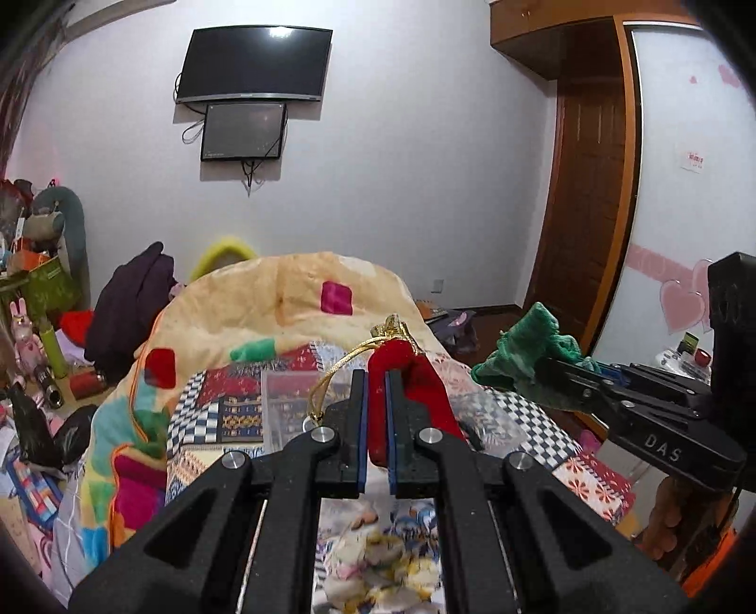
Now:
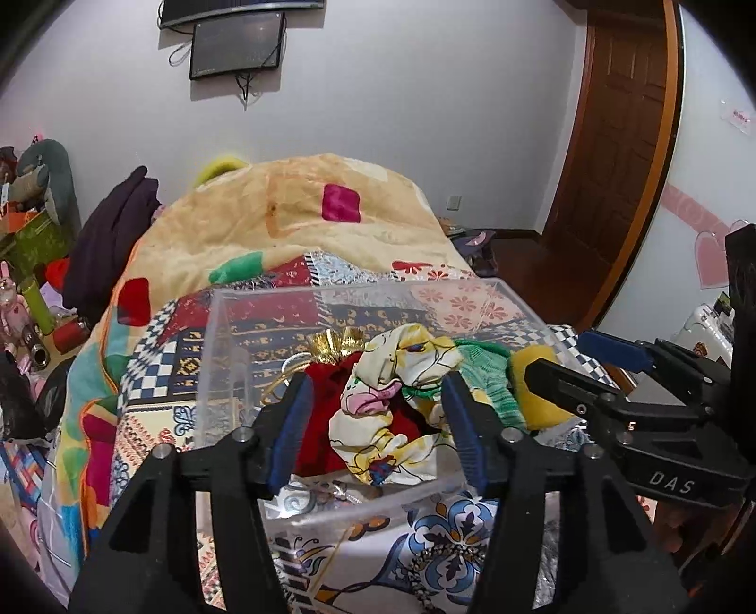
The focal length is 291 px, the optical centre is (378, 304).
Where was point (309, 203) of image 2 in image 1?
[310, 297]
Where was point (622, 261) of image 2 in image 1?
[594, 324]
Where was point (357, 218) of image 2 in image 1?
[349, 311]
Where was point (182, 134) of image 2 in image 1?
[190, 211]
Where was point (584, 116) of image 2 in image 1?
[557, 188]
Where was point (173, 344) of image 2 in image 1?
[215, 405]
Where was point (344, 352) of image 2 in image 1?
hidden
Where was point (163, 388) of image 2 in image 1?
[213, 436]
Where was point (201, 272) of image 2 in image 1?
[222, 350]
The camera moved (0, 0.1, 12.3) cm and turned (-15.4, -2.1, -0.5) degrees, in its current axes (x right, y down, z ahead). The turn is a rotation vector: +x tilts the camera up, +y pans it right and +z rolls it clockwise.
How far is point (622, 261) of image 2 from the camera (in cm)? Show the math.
Match in image 1: (594, 324)
Lens distortion: too large to triangulate
Depth ≈ 87.8 cm
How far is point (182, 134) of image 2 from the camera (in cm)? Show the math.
Match in image 1: (190, 211)
Lens distortion: too large to triangulate
Depth ≈ 92.0 cm
